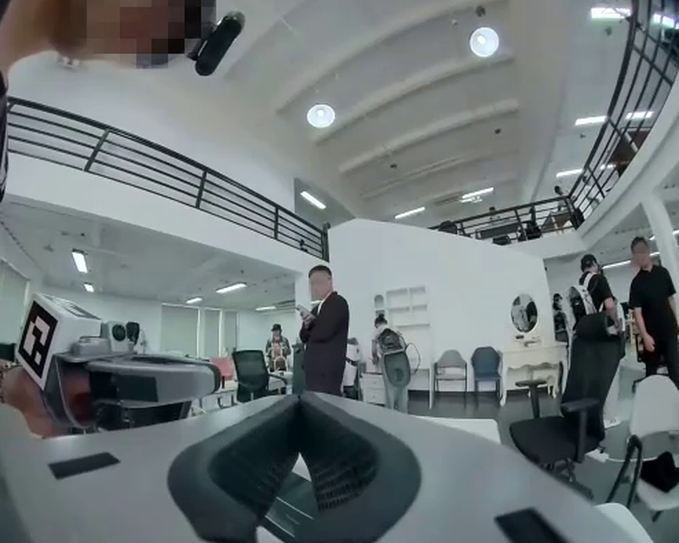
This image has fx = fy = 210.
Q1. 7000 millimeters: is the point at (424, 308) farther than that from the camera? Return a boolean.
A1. false

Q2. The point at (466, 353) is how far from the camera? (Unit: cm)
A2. approx. 279.8 centimeters

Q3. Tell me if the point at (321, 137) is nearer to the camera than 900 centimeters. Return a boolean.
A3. true

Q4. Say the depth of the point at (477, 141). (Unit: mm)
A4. approx. 4130 millimeters

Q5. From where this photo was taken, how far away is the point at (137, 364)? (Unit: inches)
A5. approx. 3.9 inches

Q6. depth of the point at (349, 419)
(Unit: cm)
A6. approx. 7.7 centimeters

